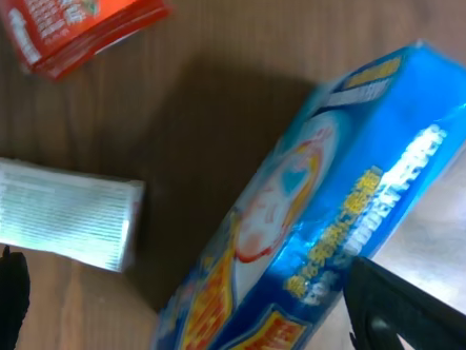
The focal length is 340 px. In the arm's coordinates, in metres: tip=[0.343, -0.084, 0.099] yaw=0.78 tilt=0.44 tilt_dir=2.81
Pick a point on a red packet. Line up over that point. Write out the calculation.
Red packet: pixel (71, 11)
Going straight down, the gripper lands at: (224, 212)
Error right in the picture ≈ -0.079 m
Error up in the picture ≈ 0.109 m
Picture right, in the arm's axes = (cos(yaw), sin(yaw)) = (cos(0.78), sin(0.78)) = (0.711, 0.703)
Picture up, in the arm's axes = (-sin(yaw), cos(yaw)) = (-0.703, 0.711)
Move = error right * picture right + error up * picture up = -0.079 * (0.711, 0.703) + 0.109 * (-0.703, 0.711) = (-0.133, 0.022) m
New position = tip + move = (0.343, -0.084) + (-0.133, 0.022) = (0.210, -0.062) m
Distance to move = sqrt((-0.133)^2 + 0.022^2) = 0.135 m
Already lined up (within 0.02 m)? 0.135 >= 0.02, so no
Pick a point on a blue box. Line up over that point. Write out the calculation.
Blue box: pixel (384, 122)
Going straight down, the gripper lands at: (224, 212)
Error right in the picture ≈ 0.052 m
Error up in the picture ≈ 0.046 m
Picture right, in the arm's axes = (cos(yaw), sin(yaw)) = (cos(0.78), sin(0.78)) = (0.711, 0.703)
Picture up, in the arm's axes = (-sin(yaw), cos(yaw)) = (-0.703, 0.711)
Move = error right * picture right + error up * picture up = 0.052 * (0.711, 0.703) + 0.046 * (-0.703, 0.711) = (0.005, 0.069) m
New position = tip + move = (0.343, -0.084) + (0.005, 0.069) = (0.348, -0.015) m
Distance to move = sqrt(0.005^2 + 0.069^2) = 0.069 m
Already lined up (within 0.02 m)? 0.069 >= 0.02, so no
